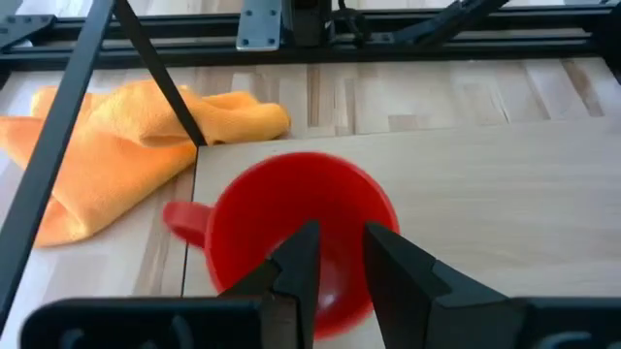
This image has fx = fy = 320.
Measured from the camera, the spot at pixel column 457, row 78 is 36.6 centimeters away.
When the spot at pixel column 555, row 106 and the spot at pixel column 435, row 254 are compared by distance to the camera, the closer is the spot at pixel column 435, row 254.
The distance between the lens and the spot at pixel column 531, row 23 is 39.2 centimeters.
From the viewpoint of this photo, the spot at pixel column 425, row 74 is 36.9 centimeters away.
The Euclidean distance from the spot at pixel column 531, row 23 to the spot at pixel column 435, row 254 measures 35.3 centimeters.
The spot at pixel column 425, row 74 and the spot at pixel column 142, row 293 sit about 36.8 centimeters from each other.
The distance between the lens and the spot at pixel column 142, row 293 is 25.9 centimeters.
